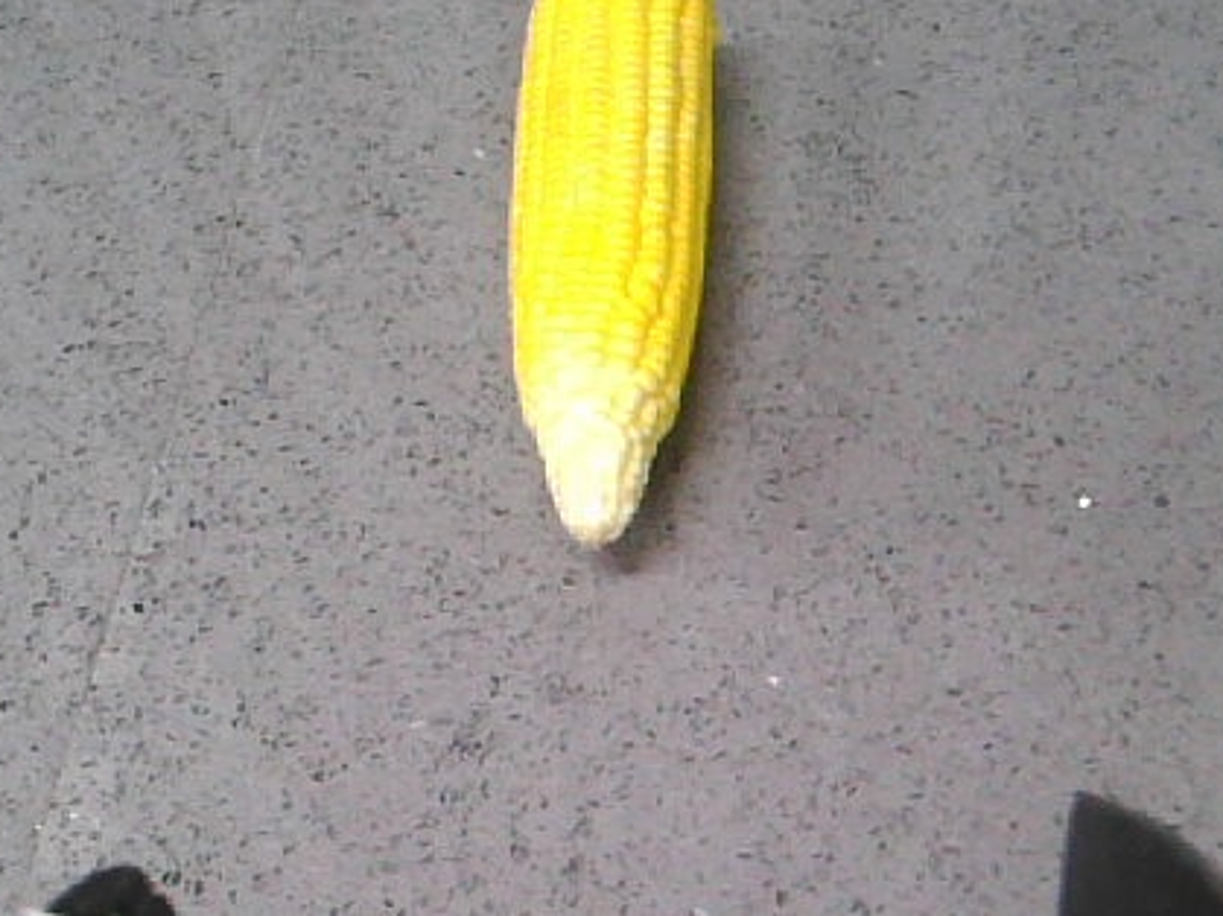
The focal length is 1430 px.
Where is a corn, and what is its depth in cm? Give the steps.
Position in the image: (614, 156)
Edges: (510, 231), (706, 242)
Apparent size = √((706 - 510)² + (242 - 231)²) = 196 px
True size ≈ 4.6 cm
Distance from the camera = focal length × true size / apparent size = 1430 × 4.6 / 196 = 33.6 cm
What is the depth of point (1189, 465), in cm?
33.8
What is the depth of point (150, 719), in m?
0.307
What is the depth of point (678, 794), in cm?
29.5
